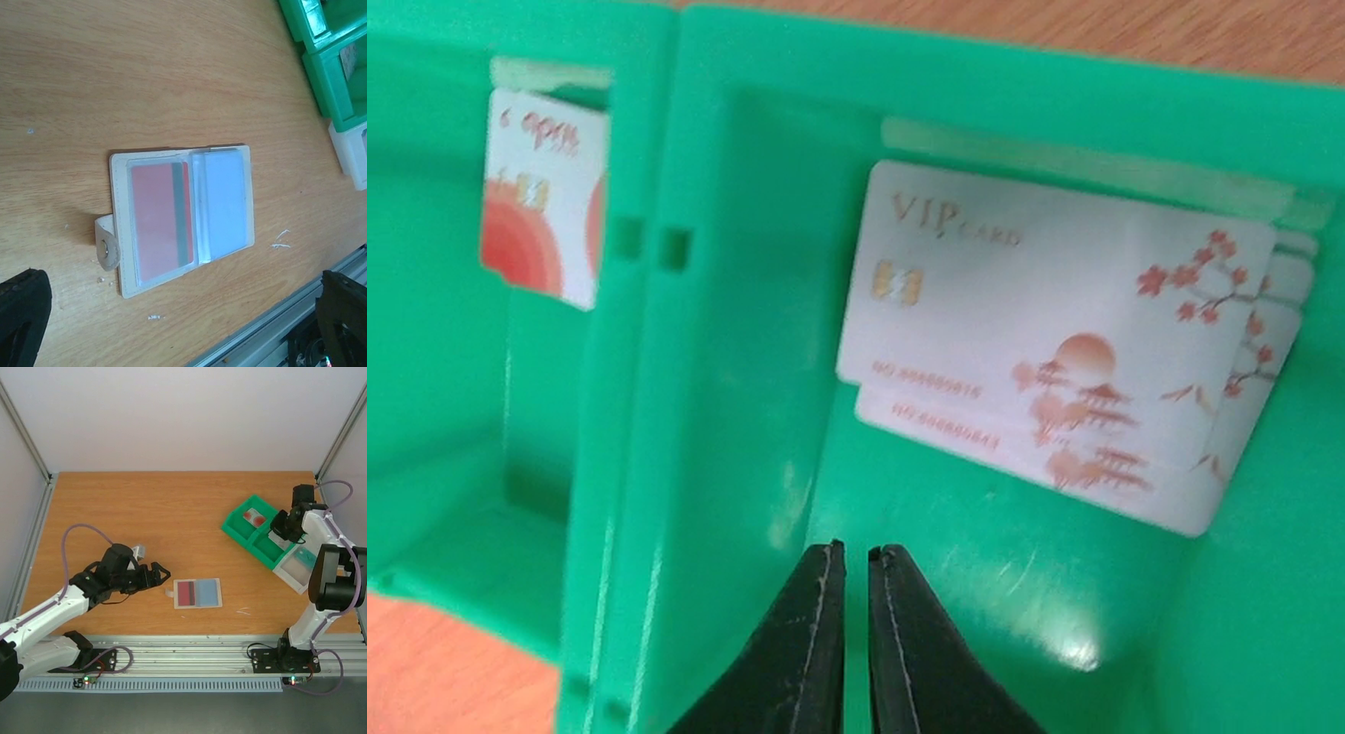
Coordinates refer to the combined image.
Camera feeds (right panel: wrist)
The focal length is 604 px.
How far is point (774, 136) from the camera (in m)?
0.098
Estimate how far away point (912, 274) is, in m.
0.142
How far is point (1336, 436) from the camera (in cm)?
10.0
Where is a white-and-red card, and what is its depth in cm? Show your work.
Pixel: (545, 191)
Endpoints: (537, 291), (550, 98)
Size in the image = sqrt((550 - 537)^2 + (291 - 98)^2) = 193 px
True size: about 5.5 cm
Depth = focal length * true size / size in the image = 604 * 5.5 / 193 = 17.2 cm
